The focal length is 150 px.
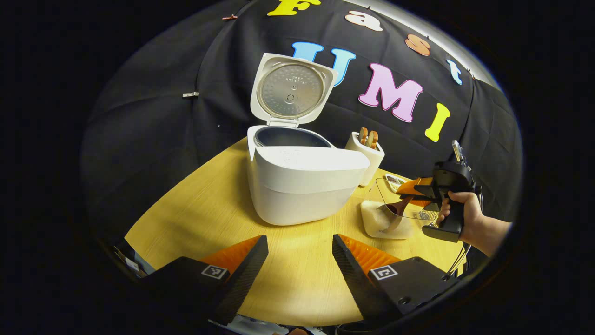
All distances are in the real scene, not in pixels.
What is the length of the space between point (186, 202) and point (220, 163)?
218 mm

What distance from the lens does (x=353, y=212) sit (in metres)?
0.40

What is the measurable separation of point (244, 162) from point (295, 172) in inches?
14.00

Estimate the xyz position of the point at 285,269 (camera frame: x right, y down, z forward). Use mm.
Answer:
(-24, 209, 219)

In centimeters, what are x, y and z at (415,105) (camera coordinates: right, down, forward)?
(65.2, -41.2, 55.6)

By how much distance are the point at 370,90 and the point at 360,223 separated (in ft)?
2.27

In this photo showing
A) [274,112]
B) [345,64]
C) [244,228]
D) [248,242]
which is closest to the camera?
[248,242]

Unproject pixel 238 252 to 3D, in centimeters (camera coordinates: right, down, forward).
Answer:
(-5.3, 8.2, 10.5)

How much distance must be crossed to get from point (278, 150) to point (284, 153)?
0.01 meters

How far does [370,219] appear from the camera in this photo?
339 mm

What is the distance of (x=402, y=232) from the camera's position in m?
0.32

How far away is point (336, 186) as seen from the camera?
254mm

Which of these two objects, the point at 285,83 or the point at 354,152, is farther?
the point at 285,83

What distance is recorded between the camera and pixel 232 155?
53.0cm

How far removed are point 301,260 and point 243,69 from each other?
90.5cm

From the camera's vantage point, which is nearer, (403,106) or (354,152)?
(354,152)

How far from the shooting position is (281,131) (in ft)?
1.41

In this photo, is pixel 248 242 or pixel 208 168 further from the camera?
pixel 208 168

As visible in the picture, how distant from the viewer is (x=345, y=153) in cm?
26.4

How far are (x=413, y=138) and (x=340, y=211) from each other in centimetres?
71.1

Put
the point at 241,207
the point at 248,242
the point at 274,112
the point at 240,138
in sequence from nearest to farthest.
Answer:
1. the point at 248,242
2. the point at 241,207
3. the point at 274,112
4. the point at 240,138

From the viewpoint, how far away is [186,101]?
53.8cm

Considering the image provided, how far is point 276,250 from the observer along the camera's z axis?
25.5cm
